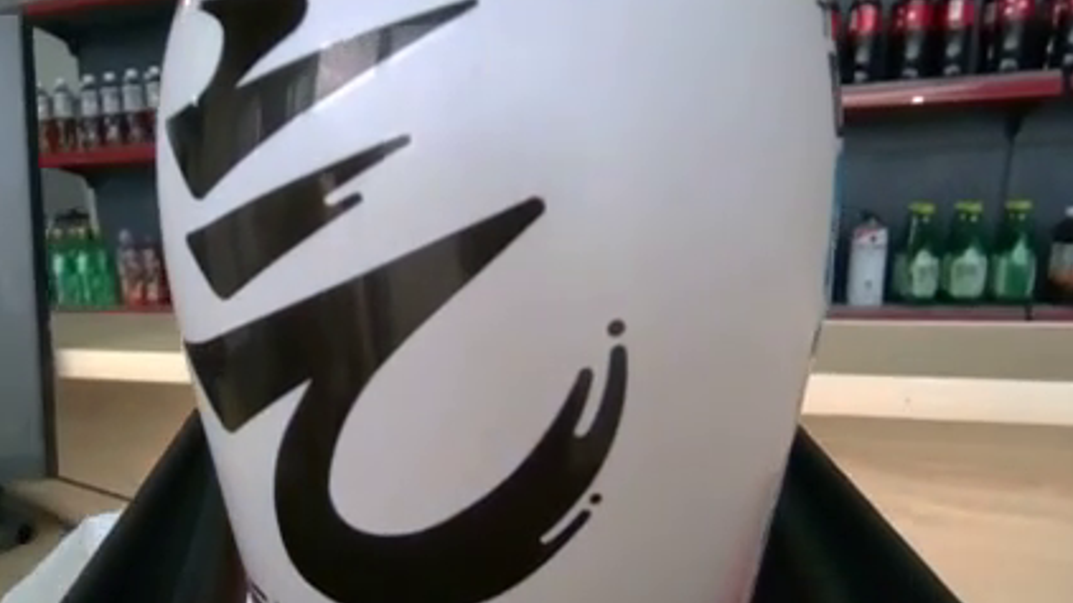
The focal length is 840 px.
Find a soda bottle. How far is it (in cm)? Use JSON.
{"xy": [919, 258], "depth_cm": 144.0}
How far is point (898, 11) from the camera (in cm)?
133.3
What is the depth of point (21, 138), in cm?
48.9
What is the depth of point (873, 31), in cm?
135.4
